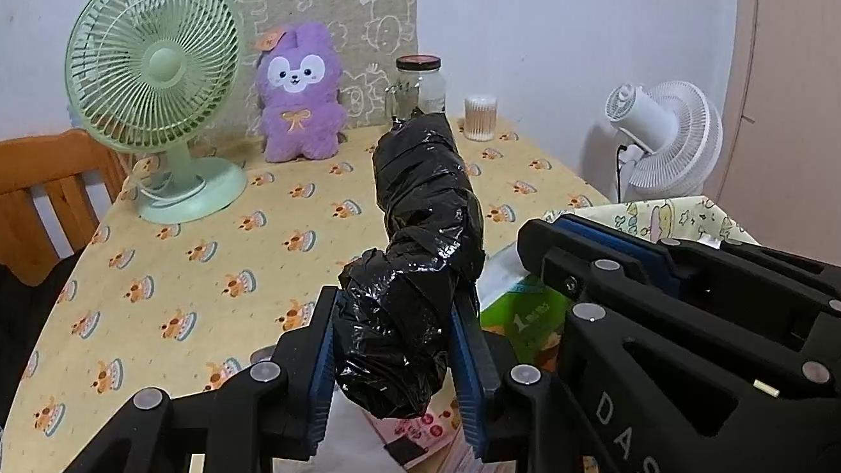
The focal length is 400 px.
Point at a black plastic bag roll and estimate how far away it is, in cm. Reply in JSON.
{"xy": [391, 316], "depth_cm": 10.1}
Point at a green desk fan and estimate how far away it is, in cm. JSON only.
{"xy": [153, 48], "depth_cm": 33.2}
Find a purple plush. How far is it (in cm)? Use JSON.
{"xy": [298, 73], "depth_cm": 57.6}
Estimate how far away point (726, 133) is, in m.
0.92
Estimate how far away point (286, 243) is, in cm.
42.6
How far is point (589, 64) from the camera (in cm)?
78.2
